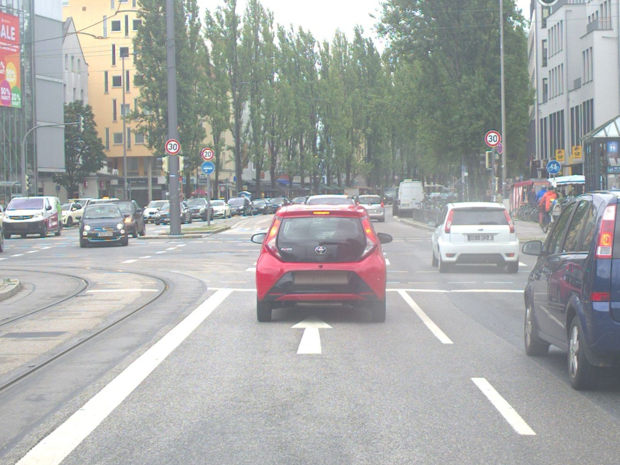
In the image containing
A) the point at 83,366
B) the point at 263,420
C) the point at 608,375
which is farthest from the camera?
the point at 83,366

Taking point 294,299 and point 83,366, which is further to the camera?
point 294,299

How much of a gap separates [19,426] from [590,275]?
4601mm

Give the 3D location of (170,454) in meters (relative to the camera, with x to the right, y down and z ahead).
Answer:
(-0.83, 1.32, 8.87)

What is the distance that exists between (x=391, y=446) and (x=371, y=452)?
0.15m

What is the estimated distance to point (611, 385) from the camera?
1100 centimetres

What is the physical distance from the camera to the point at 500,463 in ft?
27.8

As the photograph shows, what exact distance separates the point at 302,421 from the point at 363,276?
289 inches

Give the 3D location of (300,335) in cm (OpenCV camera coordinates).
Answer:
(-10, 114, 1648)

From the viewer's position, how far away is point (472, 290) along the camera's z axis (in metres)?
24.6

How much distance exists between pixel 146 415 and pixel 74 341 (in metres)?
5.55

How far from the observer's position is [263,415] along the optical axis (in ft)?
34.0

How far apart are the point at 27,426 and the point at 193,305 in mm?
10811

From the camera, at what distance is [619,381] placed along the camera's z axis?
1087 centimetres

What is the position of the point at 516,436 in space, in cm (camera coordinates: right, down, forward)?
(132, 130, 944)

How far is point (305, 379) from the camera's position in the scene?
12.4 meters

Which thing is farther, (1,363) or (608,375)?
(1,363)

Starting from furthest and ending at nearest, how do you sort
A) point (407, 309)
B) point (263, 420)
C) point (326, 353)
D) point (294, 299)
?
point (407, 309) → point (294, 299) → point (326, 353) → point (263, 420)

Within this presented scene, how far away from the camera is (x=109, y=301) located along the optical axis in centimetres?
2183

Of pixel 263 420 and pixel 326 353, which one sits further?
pixel 326 353

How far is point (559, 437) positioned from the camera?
9.45m

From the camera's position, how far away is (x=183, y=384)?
39.9ft

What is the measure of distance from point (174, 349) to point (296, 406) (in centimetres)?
426
